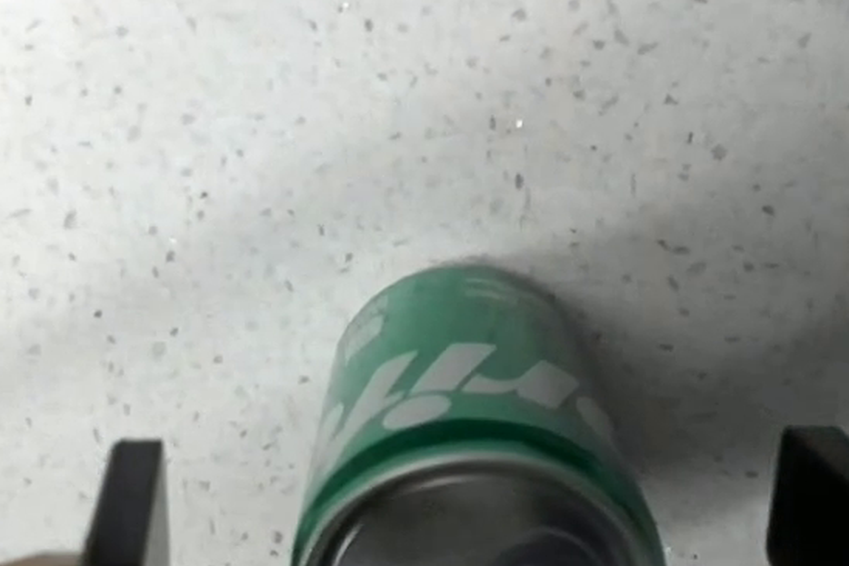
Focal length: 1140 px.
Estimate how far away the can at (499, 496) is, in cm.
17.3
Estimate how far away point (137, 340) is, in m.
0.271
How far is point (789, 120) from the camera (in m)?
0.237
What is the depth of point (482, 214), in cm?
25.1
